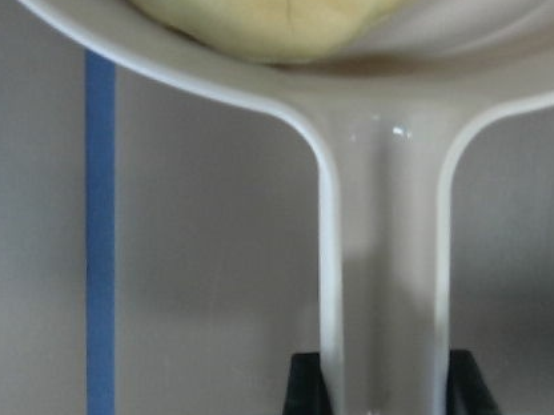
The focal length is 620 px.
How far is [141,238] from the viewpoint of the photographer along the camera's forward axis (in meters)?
0.22

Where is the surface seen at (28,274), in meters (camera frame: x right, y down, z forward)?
(-0.084, 0.023, 0.221)

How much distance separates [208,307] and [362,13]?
0.11 m

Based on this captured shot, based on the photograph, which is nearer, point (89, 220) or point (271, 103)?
point (271, 103)

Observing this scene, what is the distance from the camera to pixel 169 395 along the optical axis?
0.23m

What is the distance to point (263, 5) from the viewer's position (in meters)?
0.16

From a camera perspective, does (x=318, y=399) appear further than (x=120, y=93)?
No

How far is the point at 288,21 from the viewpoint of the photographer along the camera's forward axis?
6.23 inches

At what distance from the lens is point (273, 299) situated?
0.717ft

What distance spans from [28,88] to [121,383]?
10.5cm

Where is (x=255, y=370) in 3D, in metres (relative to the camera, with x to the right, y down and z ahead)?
(-0.008, 0.058, 0.222)

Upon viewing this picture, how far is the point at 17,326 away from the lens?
0.733 ft

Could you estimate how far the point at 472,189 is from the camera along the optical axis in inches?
8.21

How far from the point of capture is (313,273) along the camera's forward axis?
0.22 metres

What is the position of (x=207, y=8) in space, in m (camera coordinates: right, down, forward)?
(-0.017, -0.049, 0.159)

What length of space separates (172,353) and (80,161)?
73 millimetres

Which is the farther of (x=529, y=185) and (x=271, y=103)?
(x=529, y=185)

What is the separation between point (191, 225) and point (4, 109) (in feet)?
0.23

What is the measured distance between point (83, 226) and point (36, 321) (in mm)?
38

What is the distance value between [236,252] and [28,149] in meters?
0.08

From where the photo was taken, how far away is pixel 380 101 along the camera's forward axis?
14.8 centimetres
